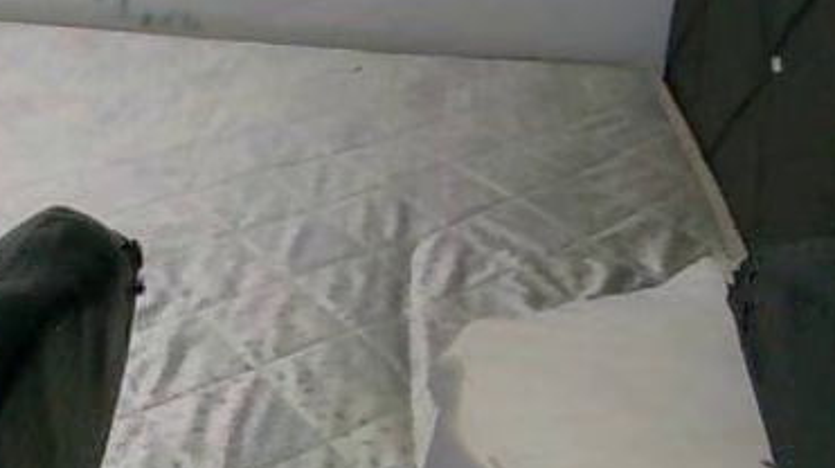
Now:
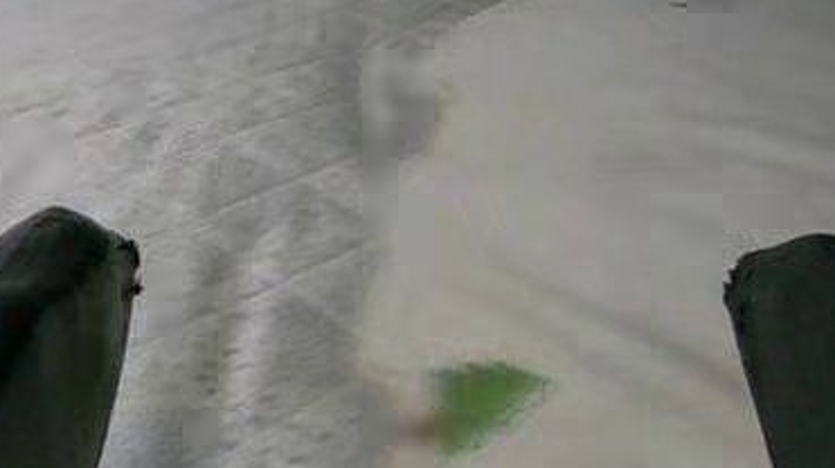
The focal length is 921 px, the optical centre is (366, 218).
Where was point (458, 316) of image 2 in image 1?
out of view
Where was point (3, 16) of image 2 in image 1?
[48, 144]
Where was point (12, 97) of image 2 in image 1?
hidden
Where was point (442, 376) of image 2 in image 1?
out of view
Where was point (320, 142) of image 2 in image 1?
[354, 388]
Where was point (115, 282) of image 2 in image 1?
on the gripper
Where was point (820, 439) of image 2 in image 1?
on the gripper
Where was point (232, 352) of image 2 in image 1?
out of view
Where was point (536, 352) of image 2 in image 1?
out of view
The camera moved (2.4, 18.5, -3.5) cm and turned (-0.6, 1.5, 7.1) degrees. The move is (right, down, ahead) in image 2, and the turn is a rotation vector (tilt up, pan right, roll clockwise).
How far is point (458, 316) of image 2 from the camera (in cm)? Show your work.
In image 1: out of view, so can't triangulate
Depth: about 33.7 cm
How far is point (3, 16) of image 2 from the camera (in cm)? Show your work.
In image 1: (48, 144)
Lens distortion: small
Without the rotation = (48, 144) rotated by (0.6, -1.5, -7.1) degrees = (13, 175)
Parallax in y = 175 - 16 = 159 px
Pixels from centre = 175 - 218 = -43 px
Depth = (focal length * move down - pixels from centre * move ahead) / parallax = (921 * 18.5 - (-43) * (-3.5)) / 159 = (17038.5 - 150.5) / 159 = 16888 / 159 = 106.2 cm
